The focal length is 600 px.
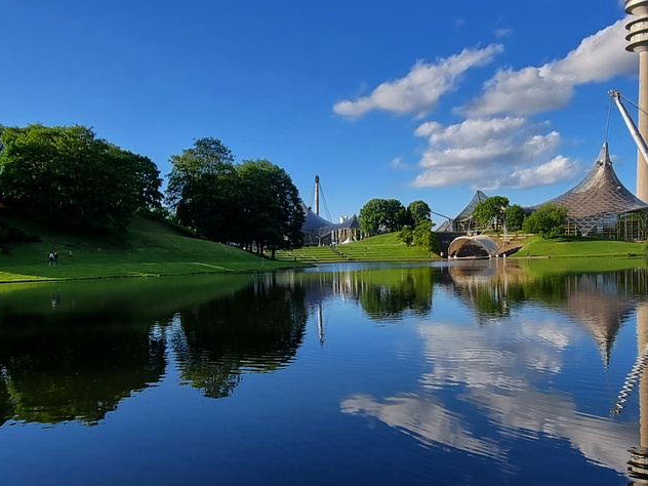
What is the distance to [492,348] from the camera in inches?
769

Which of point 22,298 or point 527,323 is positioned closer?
point 527,323

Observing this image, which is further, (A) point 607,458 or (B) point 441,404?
(B) point 441,404

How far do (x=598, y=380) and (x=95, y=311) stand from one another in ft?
90.1

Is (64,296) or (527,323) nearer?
(527,323)

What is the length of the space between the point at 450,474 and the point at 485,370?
749 centimetres

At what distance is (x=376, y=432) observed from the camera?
11208 millimetres

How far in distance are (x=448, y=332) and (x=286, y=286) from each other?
31.2m

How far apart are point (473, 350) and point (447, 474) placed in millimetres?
10725

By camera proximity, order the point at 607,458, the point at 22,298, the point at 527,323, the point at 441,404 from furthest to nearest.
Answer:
1. the point at 22,298
2. the point at 527,323
3. the point at 441,404
4. the point at 607,458

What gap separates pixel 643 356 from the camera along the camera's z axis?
1729 cm

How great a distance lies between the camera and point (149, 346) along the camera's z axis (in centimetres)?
2172

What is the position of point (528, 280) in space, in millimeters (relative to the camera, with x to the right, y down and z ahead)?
(19608, 3783, 56359)

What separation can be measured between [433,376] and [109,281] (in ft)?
164

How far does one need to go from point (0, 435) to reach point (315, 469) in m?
6.56

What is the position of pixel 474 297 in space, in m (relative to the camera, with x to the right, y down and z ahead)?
(9.90, 3.73, 38.70)

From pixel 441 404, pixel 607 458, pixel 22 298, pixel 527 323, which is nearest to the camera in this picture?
pixel 607 458

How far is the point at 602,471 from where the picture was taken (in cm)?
875

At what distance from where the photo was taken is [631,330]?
2242cm

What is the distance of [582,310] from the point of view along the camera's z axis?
29.6 m

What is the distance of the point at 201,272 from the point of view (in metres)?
72.5

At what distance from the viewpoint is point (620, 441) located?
32.9 feet

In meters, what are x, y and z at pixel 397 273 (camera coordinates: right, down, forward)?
(9.82, 4.29, 78.18)
